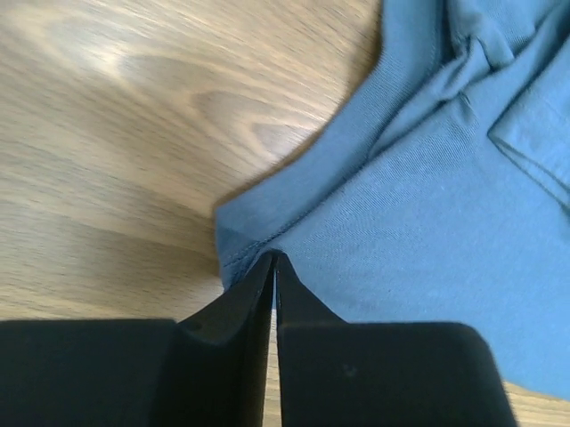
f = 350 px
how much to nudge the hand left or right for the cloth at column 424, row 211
The lateral shift required before the jaws line up with the cloth at column 424, row 211 is 2.9 inches to the right.
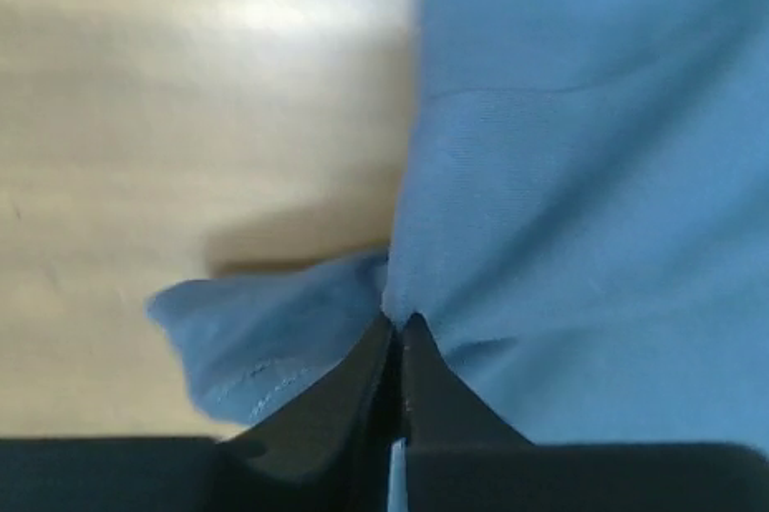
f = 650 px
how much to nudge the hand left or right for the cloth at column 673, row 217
The lateral shift required before the jaws line up with the cloth at column 673, row 217 is 3.4 inches to the right.
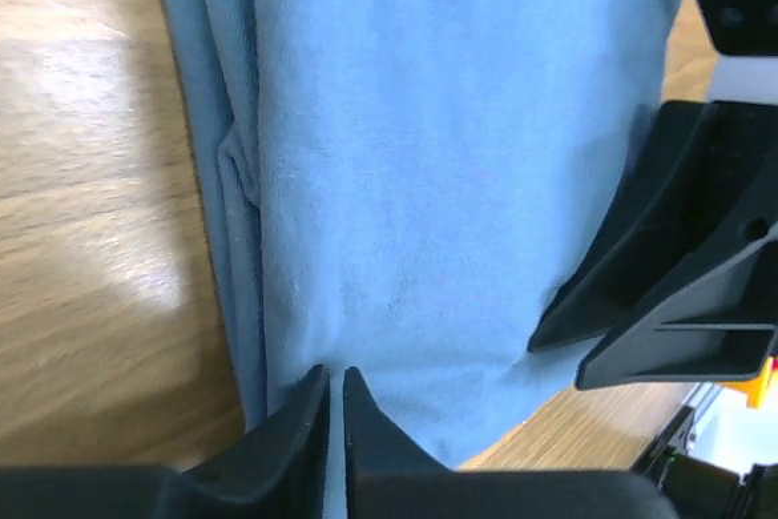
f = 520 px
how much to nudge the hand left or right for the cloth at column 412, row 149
The lateral shift required before the jaws line up with the cloth at column 412, row 149 is 0.9 inches to the right.
